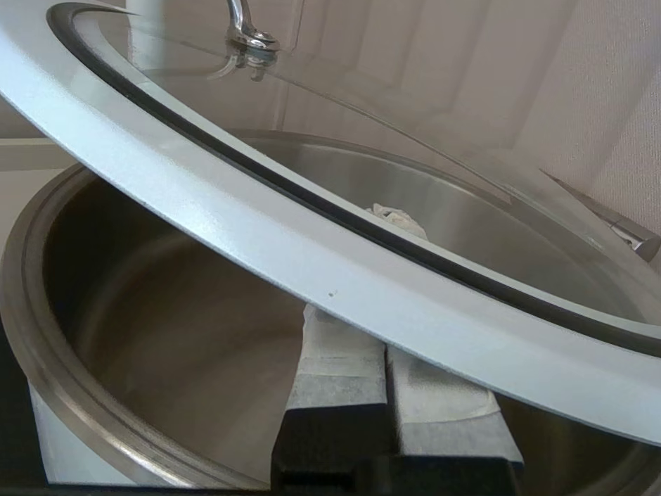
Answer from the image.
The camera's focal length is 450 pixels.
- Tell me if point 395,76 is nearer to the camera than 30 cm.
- no
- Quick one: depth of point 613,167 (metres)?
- approx. 0.337 m
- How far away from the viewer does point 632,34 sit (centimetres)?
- approx. 32.1 cm
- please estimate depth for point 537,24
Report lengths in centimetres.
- approx. 37.4 cm
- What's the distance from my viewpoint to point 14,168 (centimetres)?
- approx. 44.7 cm
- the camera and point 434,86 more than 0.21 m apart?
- yes
